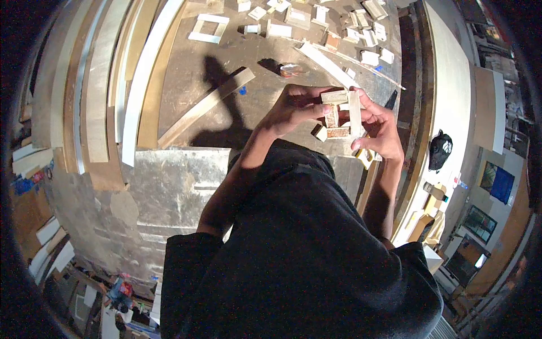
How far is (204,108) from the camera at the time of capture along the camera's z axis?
50.4 centimetres

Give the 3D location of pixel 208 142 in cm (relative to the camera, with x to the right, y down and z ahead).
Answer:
(-22.1, -8.6, 55.0)

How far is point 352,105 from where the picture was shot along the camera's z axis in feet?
0.776

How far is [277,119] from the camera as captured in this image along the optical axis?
0.269 meters

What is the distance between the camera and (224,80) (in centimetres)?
49.3

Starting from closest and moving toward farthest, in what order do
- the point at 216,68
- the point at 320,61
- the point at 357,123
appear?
the point at 357,123, the point at 216,68, the point at 320,61

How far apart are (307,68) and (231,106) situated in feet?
0.956

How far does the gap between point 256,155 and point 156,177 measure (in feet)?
4.145

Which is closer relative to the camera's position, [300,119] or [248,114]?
[300,119]

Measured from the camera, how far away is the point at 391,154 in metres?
0.259

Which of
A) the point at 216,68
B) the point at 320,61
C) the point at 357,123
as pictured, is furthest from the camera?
the point at 320,61

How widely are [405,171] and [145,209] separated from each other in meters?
2.143

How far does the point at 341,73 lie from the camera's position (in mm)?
550

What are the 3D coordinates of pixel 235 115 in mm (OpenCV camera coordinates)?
(-126, -173, 543)

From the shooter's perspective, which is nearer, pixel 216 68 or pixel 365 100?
pixel 365 100

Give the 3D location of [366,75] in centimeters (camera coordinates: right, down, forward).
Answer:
(37.8, -38.5, 56.8)

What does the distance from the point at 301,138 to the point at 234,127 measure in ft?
0.767

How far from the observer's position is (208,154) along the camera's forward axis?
4.105ft

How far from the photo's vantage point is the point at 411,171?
961 millimetres

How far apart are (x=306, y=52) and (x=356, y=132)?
435mm

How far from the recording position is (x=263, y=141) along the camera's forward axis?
30.2cm

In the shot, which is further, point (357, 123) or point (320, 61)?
point (320, 61)

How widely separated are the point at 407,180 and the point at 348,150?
762 millimetres
